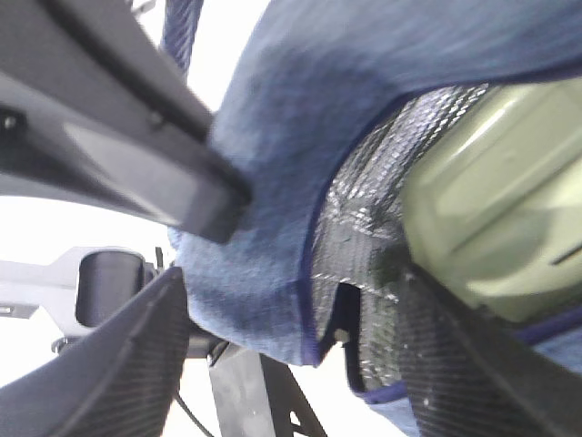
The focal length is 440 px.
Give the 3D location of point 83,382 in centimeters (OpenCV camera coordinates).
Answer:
(-3.2, 2.8, 6.9)

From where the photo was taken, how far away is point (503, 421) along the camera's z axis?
0.064m

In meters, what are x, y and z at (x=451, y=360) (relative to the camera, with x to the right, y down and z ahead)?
(0.029, 0.030, 0.083)

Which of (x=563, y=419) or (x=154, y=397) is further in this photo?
(x=154, y=397)

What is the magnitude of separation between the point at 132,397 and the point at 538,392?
0.067 m

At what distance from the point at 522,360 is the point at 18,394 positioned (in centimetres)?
7.9

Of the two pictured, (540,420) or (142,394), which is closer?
(540,420)

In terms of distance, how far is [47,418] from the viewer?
5.8 centimetres

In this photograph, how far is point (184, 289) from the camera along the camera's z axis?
115mm

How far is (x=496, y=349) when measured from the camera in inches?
3.11

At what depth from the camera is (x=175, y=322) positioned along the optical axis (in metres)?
0.107

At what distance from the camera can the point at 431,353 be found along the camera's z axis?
0.306 feet

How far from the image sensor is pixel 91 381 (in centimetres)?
6.9

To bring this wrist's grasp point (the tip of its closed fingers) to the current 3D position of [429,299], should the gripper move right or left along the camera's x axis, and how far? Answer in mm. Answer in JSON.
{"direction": "right", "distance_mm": 31}

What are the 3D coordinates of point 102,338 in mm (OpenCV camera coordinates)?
(-35, 25, 82)

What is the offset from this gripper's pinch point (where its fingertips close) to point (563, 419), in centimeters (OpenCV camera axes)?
(3.6, 0.3, -6.3)

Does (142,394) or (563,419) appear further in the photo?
(142,394)

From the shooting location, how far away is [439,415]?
3.52 inches

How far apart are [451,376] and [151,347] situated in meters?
0.059

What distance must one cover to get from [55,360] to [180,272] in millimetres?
39

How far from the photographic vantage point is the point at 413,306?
4.03 inches

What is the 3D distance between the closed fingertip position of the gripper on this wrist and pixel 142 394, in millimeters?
46

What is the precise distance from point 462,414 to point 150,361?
60mm

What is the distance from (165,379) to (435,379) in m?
0.059
